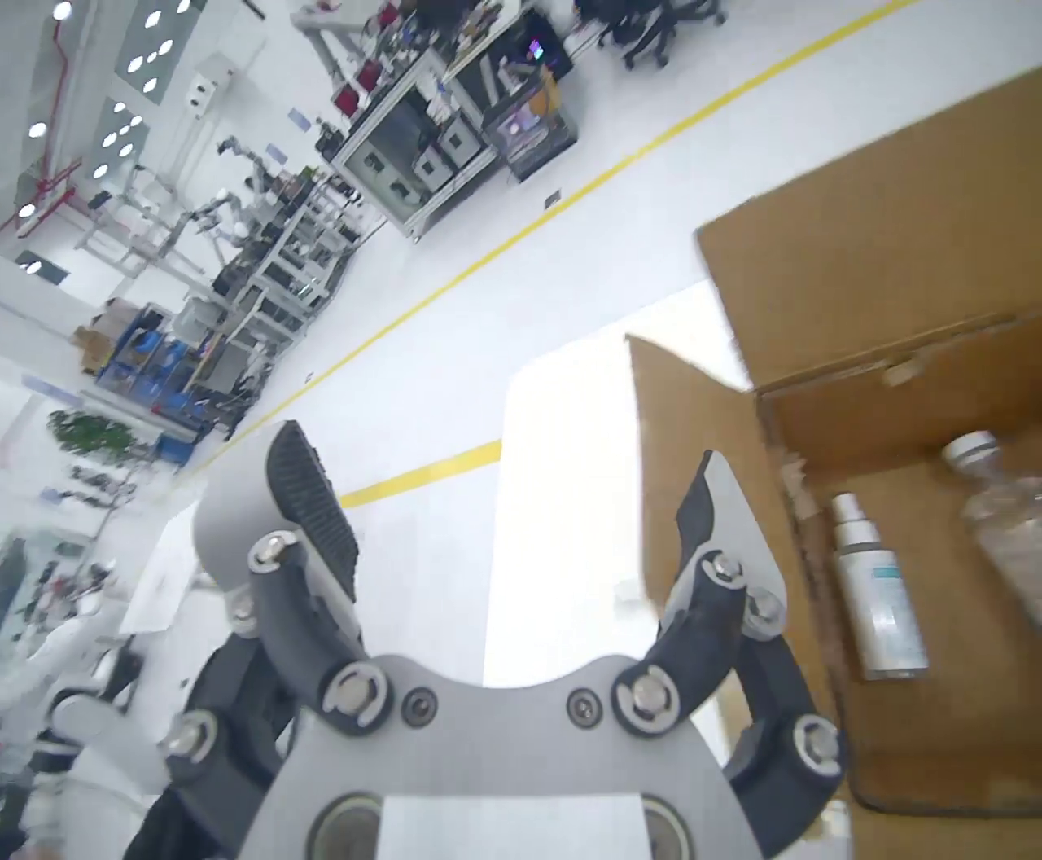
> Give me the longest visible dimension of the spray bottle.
approximately 14.2 cm
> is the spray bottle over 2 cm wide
yep
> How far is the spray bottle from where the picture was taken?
approximately 26.4 cm
